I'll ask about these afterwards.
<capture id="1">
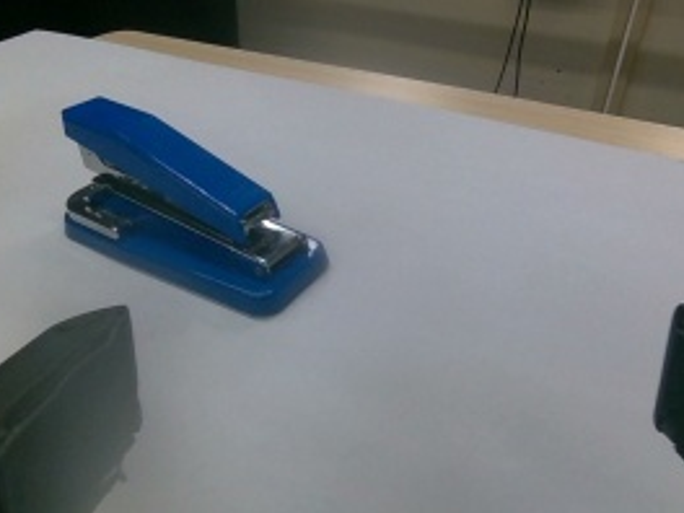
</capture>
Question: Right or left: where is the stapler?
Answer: Left.

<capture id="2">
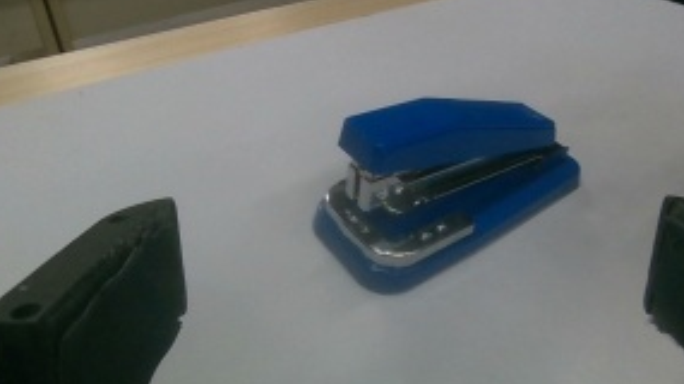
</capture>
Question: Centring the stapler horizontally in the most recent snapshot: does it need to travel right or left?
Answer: Left.

